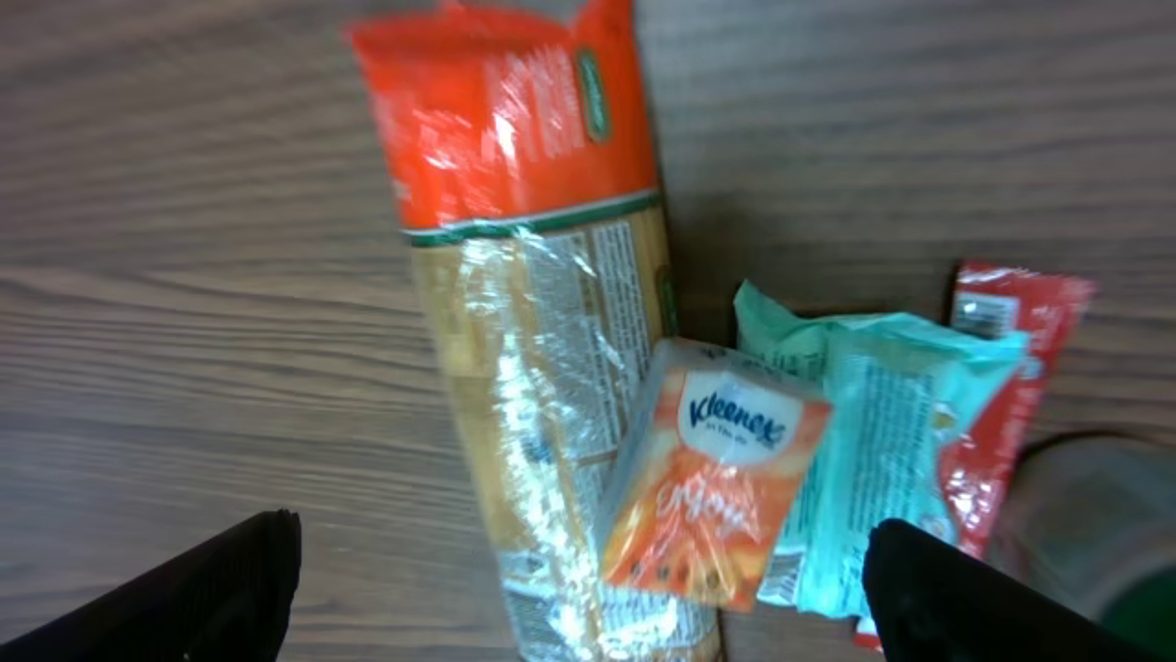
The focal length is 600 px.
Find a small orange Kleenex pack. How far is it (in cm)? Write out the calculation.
Position in the image: (708, 467)
Edges: (657, 590), (753, 359)
Size in pixels = √((753 − 657)² + (590 − 359)²) = 250 px
Physical size ≈ 7.6 cm
Depth = focal length × physical size ÷ size in pixels = 600 × 7.6 ÷ 250 = 18.2 cm
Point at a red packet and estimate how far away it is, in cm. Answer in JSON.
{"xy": [1009, 394], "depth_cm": 18.1}
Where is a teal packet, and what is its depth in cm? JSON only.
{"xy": [882, 442], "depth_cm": 18.0}
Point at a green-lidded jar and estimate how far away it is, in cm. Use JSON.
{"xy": [1103, 536], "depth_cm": 16.1}
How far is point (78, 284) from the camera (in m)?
0.25
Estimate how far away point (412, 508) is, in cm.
25.8
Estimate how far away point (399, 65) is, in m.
0.17
